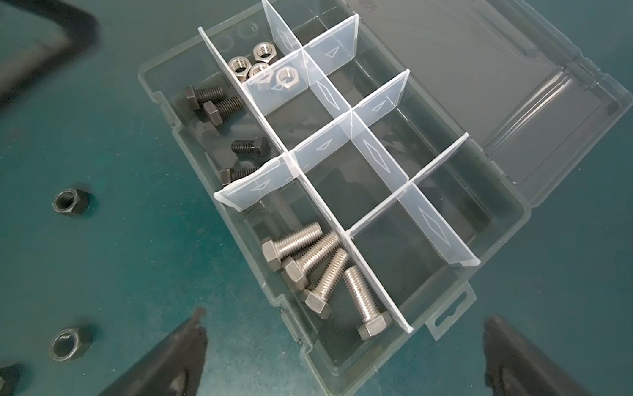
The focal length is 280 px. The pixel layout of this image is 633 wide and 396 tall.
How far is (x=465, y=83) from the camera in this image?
29.7 centimetres

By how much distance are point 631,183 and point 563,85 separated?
0.118 metres

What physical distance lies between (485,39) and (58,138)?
1.559 feet

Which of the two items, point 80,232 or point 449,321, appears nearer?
point 449,321

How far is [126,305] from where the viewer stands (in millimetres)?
261

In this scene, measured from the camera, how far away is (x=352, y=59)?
0.308m

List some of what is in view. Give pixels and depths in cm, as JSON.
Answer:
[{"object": "organizer box", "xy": [444, 176], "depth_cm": 26.9}, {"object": "desk", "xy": [122, 254], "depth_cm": 27.1}]

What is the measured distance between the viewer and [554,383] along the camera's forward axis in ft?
0.215

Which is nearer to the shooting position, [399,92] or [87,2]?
[399,92]

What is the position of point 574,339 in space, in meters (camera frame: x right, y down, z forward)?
(0.220, 0.113, 0.233)

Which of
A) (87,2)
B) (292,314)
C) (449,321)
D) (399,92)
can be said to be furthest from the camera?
(87,2)

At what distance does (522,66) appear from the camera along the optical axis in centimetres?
29.9

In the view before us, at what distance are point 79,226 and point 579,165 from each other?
0.488 meters

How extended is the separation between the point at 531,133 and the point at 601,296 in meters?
0.155

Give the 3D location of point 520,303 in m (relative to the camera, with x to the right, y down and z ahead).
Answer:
(0.180, 0.086, 0.242)

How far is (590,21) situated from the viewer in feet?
1.027

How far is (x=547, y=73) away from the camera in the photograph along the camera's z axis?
29.5 cm

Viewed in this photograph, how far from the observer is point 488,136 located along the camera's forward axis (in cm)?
28.0
